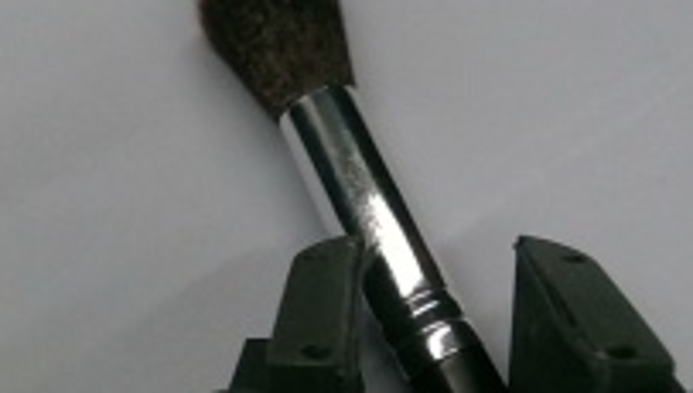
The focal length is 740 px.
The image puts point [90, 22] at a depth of 0.139 m.
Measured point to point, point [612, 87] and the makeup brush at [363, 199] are 0.060 m apart.
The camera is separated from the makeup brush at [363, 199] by 0.098 m.
